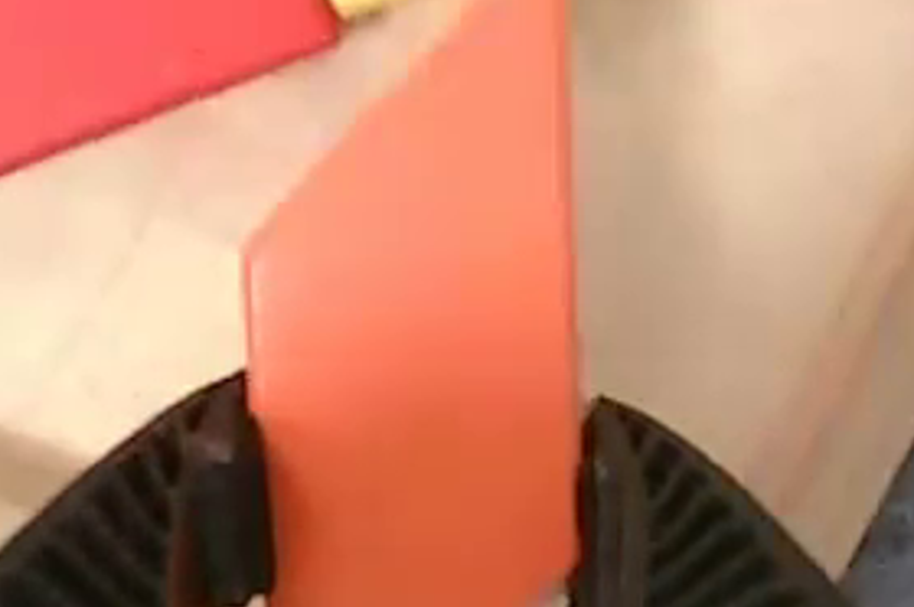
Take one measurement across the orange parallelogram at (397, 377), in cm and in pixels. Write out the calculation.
True span ≈ 2.7 cm
Endpoints: (246, 382), (575, 372)
Apparent span = √((575 - 246)² + (382 - 372)²) = 329 px
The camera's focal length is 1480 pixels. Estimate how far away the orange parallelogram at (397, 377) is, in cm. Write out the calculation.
Distance from the camera = focal length × true span / apparent span = 1480 × 2.7 / 329 = 12.1 cm
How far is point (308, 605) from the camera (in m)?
0.122
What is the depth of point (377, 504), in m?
0.119
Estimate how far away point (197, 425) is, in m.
0.118
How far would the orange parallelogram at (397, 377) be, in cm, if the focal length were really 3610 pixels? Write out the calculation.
Distance from the camera = focal length × true span / apparent span = 3610 × 2.7 / 329 = 29.6 cm
